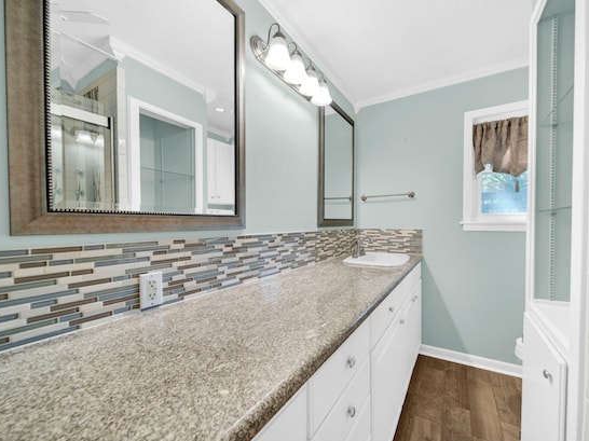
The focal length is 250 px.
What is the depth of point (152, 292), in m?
0.83
